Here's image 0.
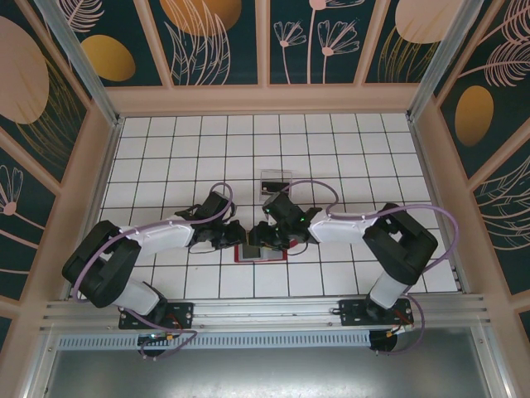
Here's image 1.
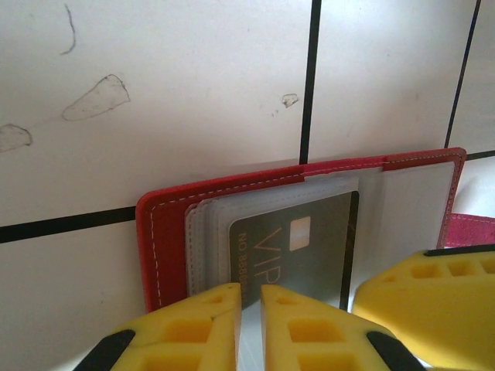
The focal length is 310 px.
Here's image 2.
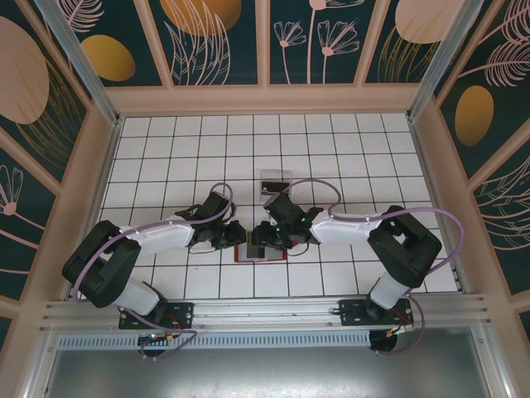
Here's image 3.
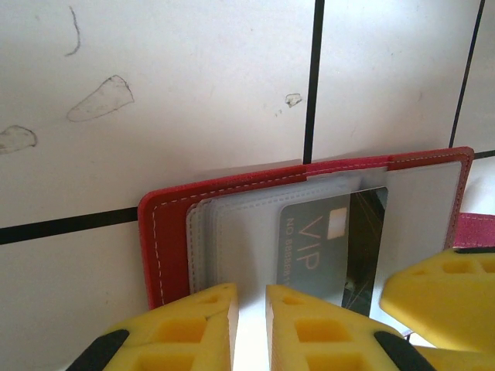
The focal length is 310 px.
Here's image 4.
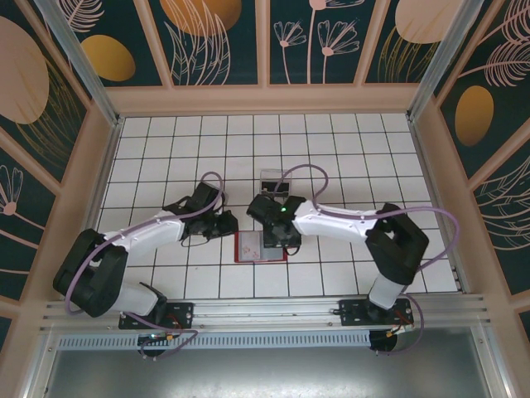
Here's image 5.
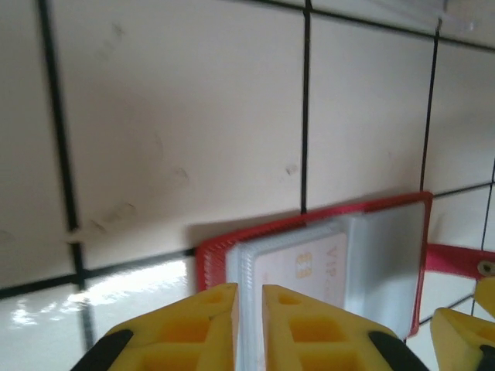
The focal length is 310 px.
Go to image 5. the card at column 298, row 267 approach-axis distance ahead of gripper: 4.3 centimeters.
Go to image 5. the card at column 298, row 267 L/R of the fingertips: Right.
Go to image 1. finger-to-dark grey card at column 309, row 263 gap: 2.6 centimeters.
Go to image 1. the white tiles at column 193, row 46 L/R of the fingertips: Left.
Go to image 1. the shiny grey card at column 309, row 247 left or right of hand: Right.
